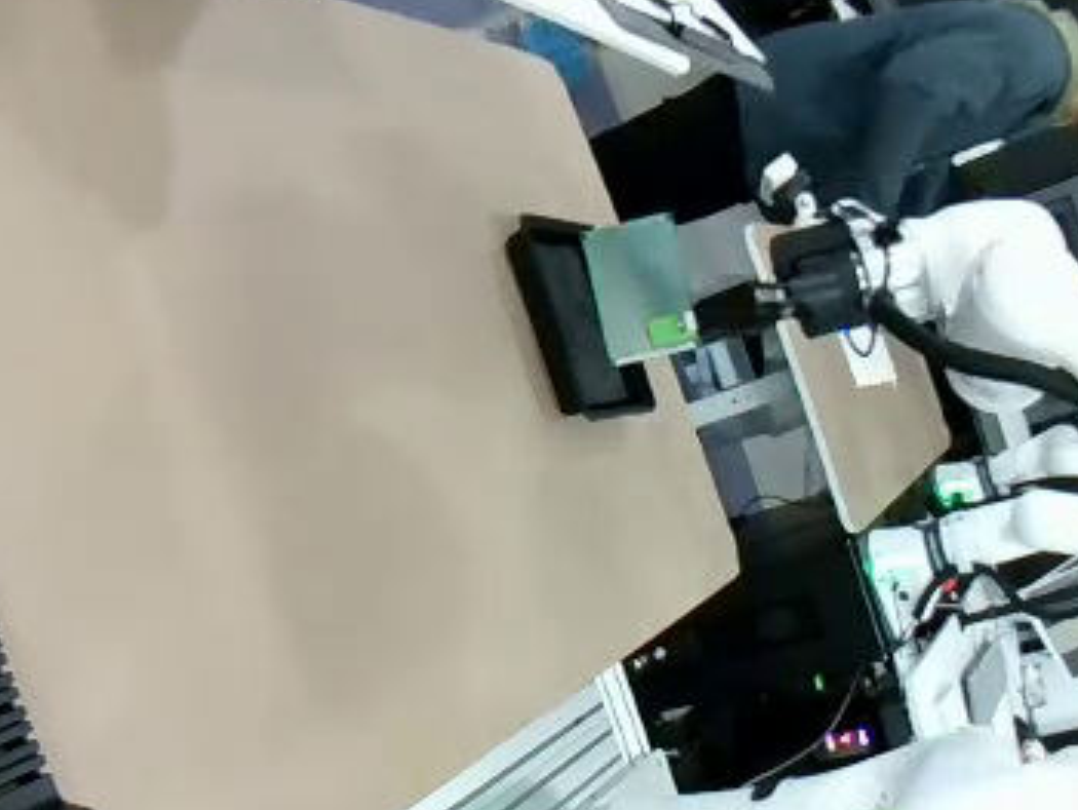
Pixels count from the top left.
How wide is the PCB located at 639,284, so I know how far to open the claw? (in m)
About 0.081 m, judging by the image.
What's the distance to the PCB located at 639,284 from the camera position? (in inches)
Estimated at 37.8 in.
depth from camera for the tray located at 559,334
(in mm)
Estimated at 940 mm.
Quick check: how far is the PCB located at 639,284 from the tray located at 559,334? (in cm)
Somewhere around 8.8 cm.
